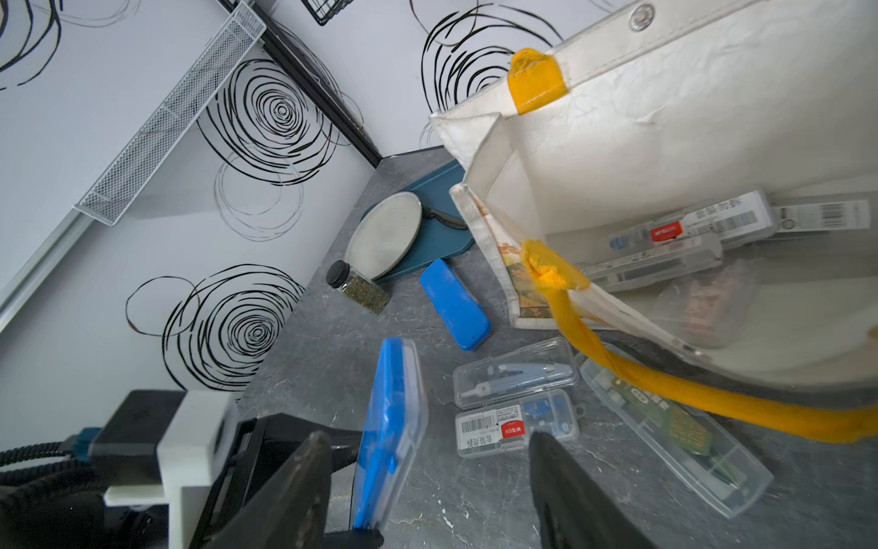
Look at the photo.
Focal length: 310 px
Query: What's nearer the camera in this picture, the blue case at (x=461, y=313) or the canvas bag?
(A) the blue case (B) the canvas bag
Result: B
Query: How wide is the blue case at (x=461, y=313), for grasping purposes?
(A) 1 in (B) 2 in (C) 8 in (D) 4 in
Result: B
